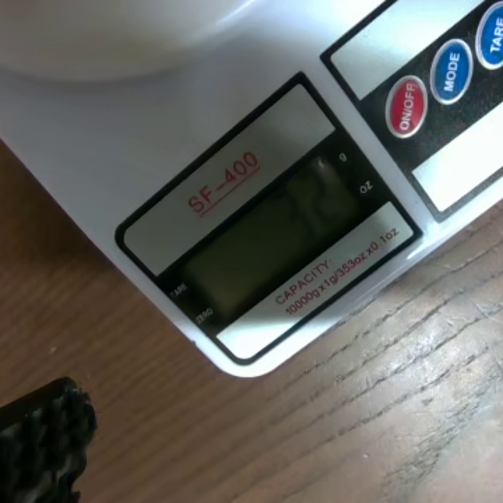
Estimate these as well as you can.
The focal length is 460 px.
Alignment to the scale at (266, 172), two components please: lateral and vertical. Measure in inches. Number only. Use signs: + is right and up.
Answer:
-0.4, 1.5
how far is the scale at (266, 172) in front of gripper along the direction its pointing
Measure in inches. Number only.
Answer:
1.9
